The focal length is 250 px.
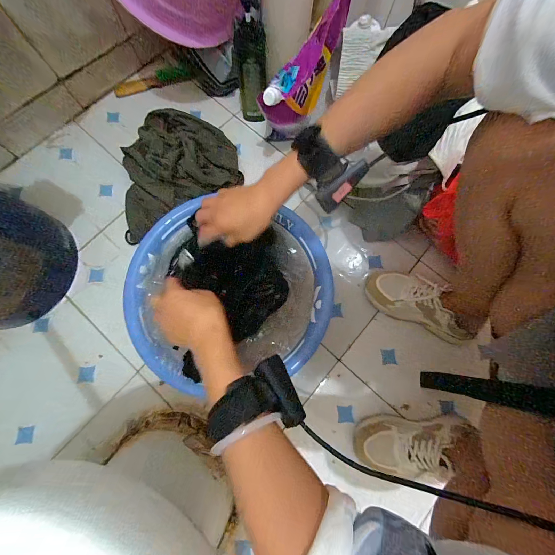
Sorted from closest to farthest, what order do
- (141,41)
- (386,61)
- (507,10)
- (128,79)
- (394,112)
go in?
(507,10) → (386,61) → (394,112) → (141,41) → (128,79)

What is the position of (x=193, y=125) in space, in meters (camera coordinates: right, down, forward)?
(-0.195, -0.355, 0.580)

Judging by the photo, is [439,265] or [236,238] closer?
[236,238]

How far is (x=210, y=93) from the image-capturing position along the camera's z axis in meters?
0.683

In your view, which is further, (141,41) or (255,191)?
(141,41)

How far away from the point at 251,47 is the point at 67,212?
1.808ft

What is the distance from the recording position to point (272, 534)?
165 millimetres

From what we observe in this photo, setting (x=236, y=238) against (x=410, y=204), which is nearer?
(x=236, y=238)

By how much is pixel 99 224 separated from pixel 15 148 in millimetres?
301

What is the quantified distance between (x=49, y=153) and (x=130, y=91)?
0.863 ft

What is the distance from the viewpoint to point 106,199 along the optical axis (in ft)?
1.992

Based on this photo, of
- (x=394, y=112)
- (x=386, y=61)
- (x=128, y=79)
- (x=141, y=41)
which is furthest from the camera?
(x=128, y=79)

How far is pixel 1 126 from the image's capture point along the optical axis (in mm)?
576

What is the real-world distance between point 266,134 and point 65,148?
514 mm

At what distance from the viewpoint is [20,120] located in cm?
59.0

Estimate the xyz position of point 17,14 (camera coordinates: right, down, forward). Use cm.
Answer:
(-48.9, -49.5, 47.0)

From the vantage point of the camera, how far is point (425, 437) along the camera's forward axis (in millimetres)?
432

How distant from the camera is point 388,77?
0.260m

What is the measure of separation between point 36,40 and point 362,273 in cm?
85.8

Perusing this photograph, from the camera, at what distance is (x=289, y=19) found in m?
0.722

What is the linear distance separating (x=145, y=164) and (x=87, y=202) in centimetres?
20.9

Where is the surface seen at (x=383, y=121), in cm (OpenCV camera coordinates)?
(12.8, -18.8, 30.1)

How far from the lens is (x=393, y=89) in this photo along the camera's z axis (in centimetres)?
27.1
